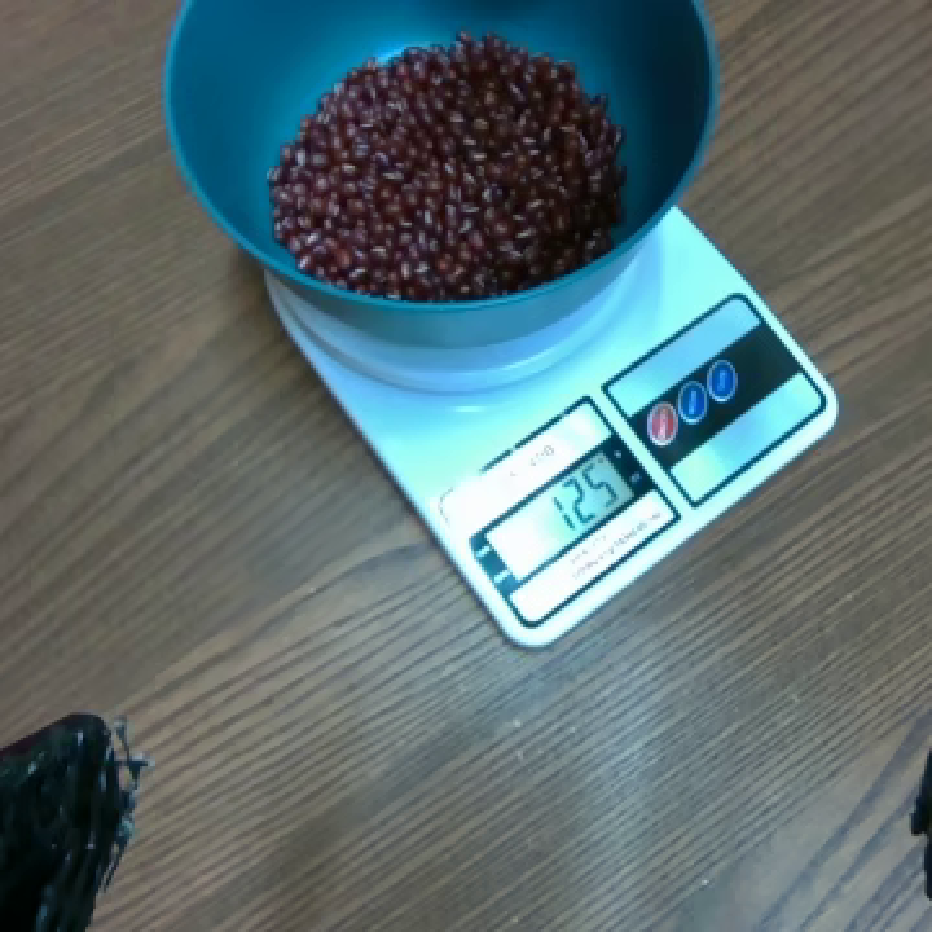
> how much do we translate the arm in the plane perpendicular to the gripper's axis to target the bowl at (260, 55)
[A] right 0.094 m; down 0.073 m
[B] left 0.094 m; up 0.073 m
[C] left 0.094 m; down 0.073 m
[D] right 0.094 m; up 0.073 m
[B]
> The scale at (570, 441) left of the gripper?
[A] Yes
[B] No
[B]
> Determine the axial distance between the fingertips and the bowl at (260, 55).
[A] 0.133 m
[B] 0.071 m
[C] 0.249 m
[C]
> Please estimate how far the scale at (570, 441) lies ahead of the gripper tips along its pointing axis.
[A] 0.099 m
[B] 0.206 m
[B]
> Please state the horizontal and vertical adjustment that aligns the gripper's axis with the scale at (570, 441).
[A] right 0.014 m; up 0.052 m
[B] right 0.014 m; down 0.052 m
[B]
